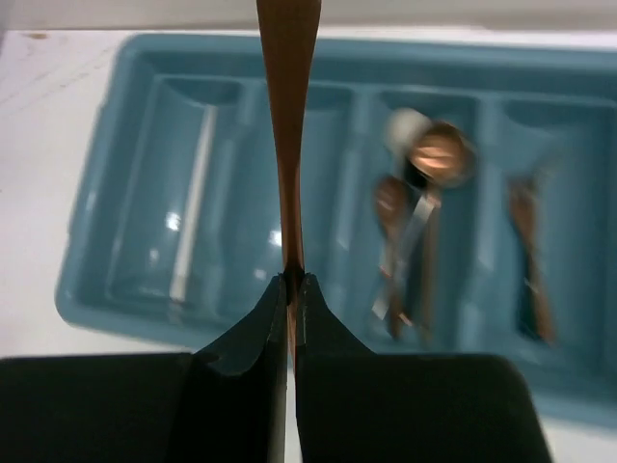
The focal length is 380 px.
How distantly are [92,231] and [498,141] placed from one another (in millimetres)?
397

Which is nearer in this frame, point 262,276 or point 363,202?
point 363,202

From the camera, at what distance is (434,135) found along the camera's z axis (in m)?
0.359

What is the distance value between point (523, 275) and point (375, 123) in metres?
0.207

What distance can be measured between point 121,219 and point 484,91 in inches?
15.13

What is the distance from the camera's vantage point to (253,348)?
7.9 cm

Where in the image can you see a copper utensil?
(287, 116)

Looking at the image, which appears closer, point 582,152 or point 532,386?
point 532,386

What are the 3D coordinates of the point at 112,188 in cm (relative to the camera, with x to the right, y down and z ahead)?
(-20.0, -4.6, 38.3)

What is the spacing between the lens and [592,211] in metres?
0.347

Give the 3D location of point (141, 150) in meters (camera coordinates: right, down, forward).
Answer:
(-0.184, -0.090, 0.412)

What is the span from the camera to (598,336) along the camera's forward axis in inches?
12.59

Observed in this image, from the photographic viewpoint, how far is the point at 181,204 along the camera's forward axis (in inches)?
17.31

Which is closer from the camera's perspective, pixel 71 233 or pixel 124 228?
pixel 71 233

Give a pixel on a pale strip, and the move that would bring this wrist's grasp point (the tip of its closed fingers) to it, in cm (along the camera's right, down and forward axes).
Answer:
[192,203], offset (-13.1, -5.5, 29.1)

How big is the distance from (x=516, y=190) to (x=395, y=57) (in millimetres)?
177

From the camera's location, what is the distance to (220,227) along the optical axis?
35.9cm

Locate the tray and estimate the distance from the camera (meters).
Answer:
[87, 280], 0.365 meters

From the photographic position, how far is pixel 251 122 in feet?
1.305

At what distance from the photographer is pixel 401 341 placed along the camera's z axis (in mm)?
372
